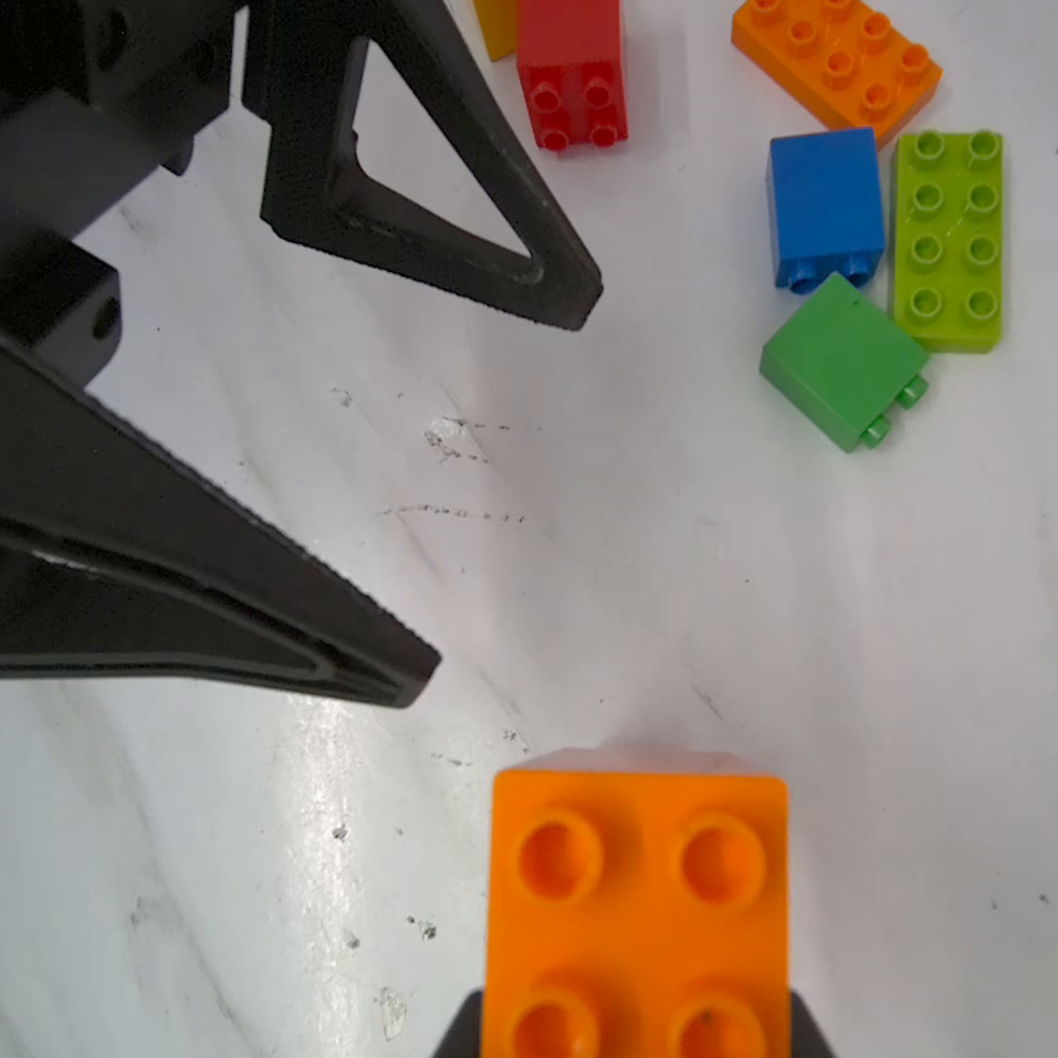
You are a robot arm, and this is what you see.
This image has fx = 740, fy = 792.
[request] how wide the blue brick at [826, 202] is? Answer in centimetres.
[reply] 3.3 centimetres.
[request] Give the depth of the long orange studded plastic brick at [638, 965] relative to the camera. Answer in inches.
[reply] 2.7 inches.
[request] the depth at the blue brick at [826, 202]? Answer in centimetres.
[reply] 22.3 centimetres.
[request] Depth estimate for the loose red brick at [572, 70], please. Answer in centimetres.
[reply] 22.1 centimetres.
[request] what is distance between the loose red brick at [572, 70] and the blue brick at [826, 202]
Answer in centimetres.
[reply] 8.4 centimetres.
